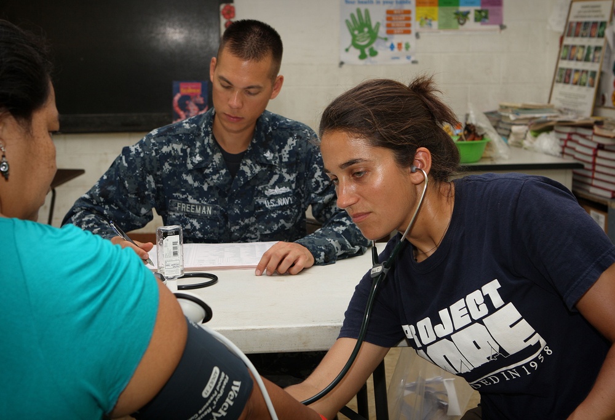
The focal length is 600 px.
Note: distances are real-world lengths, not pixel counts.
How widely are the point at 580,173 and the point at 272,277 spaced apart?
7.31 feet

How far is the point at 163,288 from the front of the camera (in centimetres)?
71

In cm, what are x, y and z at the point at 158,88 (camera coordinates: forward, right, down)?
(351, -87, -71)

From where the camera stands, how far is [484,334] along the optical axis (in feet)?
3.70

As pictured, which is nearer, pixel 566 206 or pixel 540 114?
pixel 566 206

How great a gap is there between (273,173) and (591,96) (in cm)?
221

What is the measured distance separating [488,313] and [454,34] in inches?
115

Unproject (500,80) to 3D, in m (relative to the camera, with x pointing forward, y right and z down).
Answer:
(3.79, 1.22, -0.82)

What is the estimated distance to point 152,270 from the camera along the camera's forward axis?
62.3 inches

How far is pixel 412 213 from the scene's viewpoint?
4.00ft

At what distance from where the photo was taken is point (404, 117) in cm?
121

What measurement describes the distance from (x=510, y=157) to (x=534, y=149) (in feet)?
0.97

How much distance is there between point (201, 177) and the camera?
2086 millimetres

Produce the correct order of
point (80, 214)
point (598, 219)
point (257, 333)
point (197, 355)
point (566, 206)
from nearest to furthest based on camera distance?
1. point (197, 355)
2. point (566, 206)
3. point (257, 333)
4. point (80, 214)
5. point (598, 219)

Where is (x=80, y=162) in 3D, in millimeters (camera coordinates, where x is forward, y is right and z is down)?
(3613, -1369, -286)

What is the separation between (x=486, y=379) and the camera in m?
1.19

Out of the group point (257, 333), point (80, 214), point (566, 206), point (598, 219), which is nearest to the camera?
point (566, 206)

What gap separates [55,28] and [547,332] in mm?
3213

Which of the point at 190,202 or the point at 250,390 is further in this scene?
the point at 190,202

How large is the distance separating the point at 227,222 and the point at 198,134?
326 mm

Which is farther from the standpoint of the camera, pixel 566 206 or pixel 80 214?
pixel 80 214

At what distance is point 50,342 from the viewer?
24.8 inches

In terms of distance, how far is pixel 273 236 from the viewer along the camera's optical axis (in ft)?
7.00
